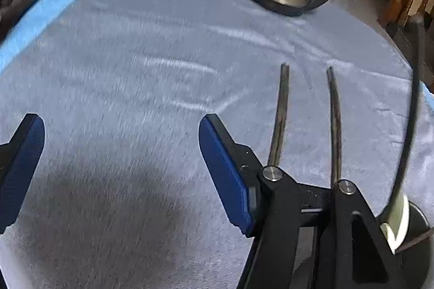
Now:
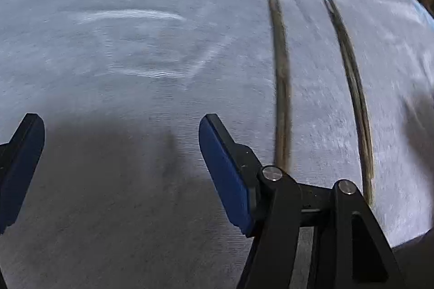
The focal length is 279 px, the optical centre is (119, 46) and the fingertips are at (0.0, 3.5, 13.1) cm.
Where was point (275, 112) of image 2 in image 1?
[271, 144]
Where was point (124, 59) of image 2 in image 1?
[173, 94]
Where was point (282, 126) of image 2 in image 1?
[274, 154]
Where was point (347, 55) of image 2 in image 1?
[335, 113]
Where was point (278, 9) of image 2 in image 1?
[287, 75]
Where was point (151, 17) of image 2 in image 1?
[194, 68]
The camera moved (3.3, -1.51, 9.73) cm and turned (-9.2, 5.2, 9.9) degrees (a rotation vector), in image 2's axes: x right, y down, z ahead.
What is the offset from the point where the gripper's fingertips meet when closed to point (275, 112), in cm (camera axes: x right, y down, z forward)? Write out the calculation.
In image 1: (271, 144)
Lens distortion: too large to triangulate
Estimated depth ≈ 18.1 cm
Right of the camera ≈ 11.7 cm
Down from the camera ≈ 4.9 cm
Offset = (right, down, depth) − fingertips = (11.7, 4.9, 18.1) − (0.0, 3.5, 13.1) = (11.7, 1.4, 5.0) cm
Would the fingertips close on that exact spot? no
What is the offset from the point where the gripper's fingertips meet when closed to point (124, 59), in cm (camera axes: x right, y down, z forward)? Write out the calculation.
In image 1: (173, 94)
Lens distortion: too large to triangulate
Estimated depth ≈ 22.0 cm
Right of the camera = (x − centre x) × depth ÷ focal length = (124 − 119) × 22.0 ÷ 279 = 0.4 cm
Down from the camera = (y − centre y) × depth ÷ focal length = (59 − 46) × 22.0 ÷ 279 = 1.0 cm
Offset = (right, down, depth) − fingertips = (0.4, 1.0, 22.0) − (0.0, 3.5, 13.1) = (0.4, -2.5, 8.9) cm
Would the fingertips close on that exact spot? no
